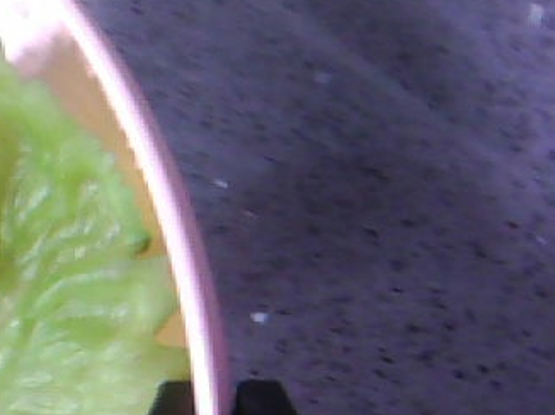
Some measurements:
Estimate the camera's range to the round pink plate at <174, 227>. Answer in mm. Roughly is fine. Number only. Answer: 109
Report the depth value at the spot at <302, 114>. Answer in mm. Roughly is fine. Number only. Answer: 207
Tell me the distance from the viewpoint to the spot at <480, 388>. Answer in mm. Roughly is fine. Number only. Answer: 174
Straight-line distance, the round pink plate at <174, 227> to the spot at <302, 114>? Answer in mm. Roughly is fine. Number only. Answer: 103
